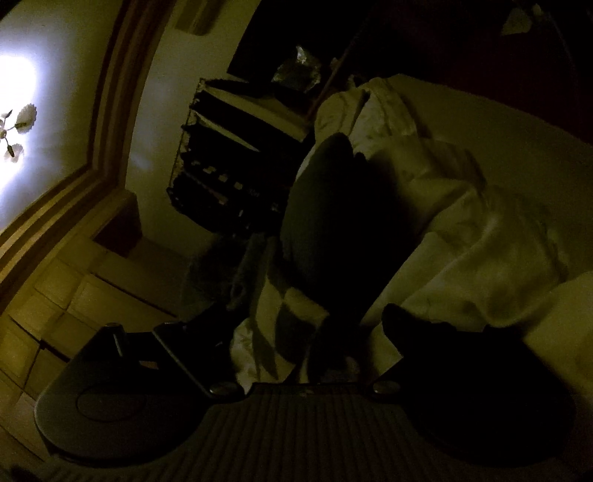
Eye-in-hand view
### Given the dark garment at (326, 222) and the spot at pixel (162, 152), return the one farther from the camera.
The spot at pixel (162, 152).

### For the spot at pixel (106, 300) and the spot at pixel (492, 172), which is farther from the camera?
The spot at pixel (106, 300).

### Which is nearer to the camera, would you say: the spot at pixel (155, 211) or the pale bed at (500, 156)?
The pale bed at (500, 156).

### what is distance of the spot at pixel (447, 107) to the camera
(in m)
0.47 metres.

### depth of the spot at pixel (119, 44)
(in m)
1.50 metres.

